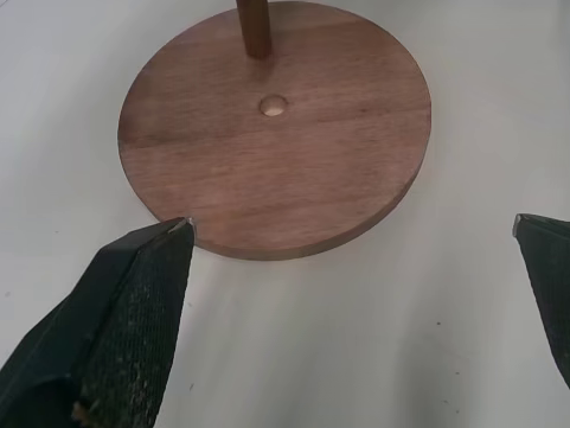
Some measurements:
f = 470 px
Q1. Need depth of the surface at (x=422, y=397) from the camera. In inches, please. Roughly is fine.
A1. Around 6 in.

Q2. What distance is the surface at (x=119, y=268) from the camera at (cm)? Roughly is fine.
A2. Around 7 cm.

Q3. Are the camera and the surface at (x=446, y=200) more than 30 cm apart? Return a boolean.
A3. False

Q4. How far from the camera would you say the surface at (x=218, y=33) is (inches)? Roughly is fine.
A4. Around 9 in.

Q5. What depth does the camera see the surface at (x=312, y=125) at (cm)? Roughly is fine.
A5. Around 20 cm.

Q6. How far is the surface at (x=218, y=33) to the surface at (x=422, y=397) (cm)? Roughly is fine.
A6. Around 19 cm.

